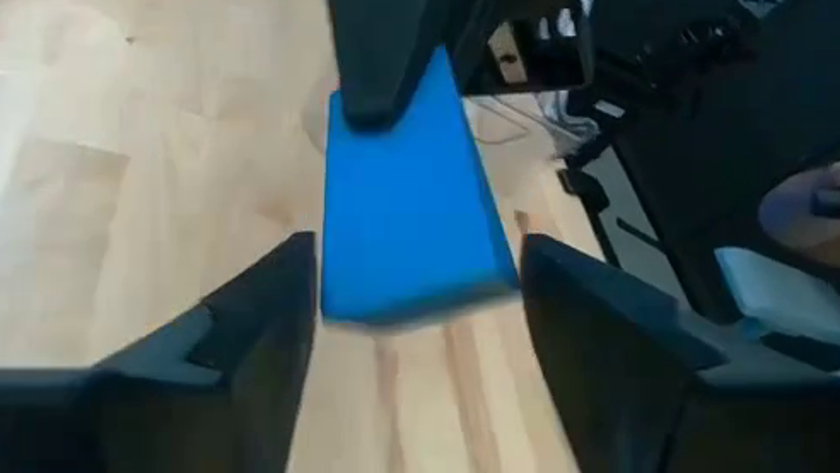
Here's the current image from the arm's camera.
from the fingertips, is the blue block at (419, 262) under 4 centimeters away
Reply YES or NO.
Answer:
YES
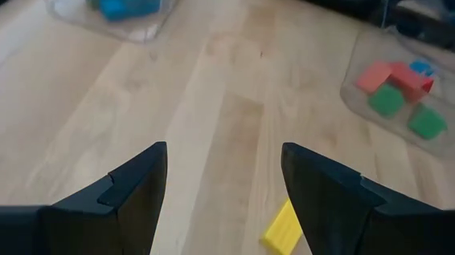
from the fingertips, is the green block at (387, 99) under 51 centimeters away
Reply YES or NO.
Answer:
YES
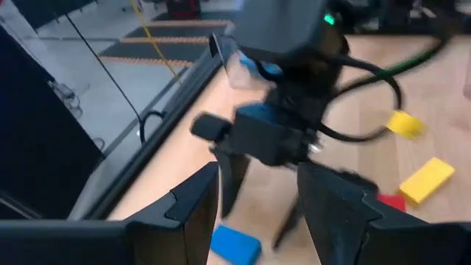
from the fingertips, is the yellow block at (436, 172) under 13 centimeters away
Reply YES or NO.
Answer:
NO
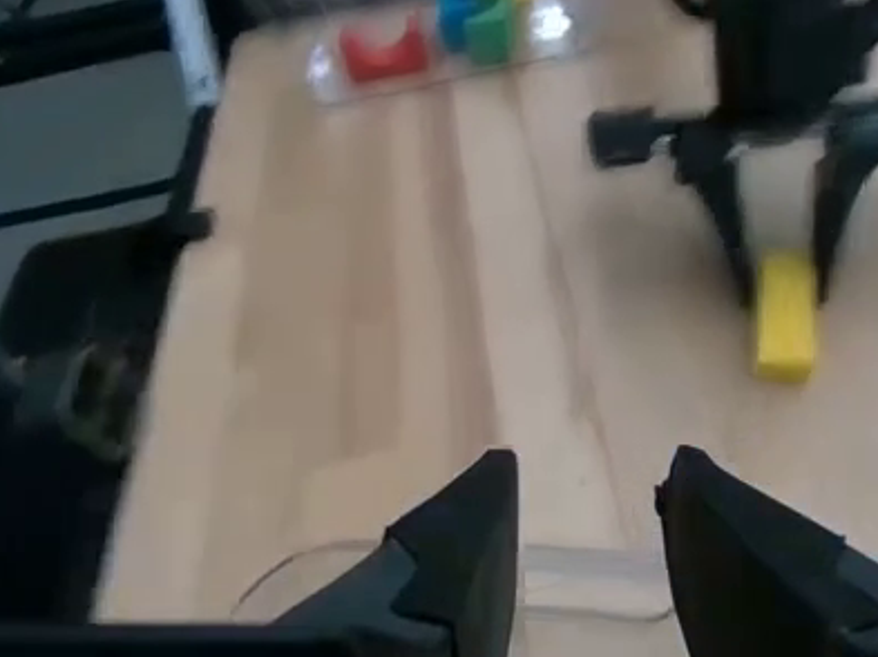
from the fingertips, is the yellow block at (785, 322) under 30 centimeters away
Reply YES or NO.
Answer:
YES
